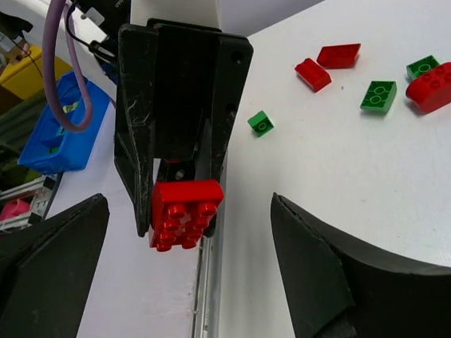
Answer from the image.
what depth is the green lego at (429, 63) at
Reply in plain English.

Around 41.8 centimeters.

width of the small green brick at (381, 93)? Reply in plain English.

3.5 centimeters, roughly.

how far is it the green lego at (429, 63) to the red lego at (434, 89)
Reply in plain English.

Just about 6.8 centimeters.

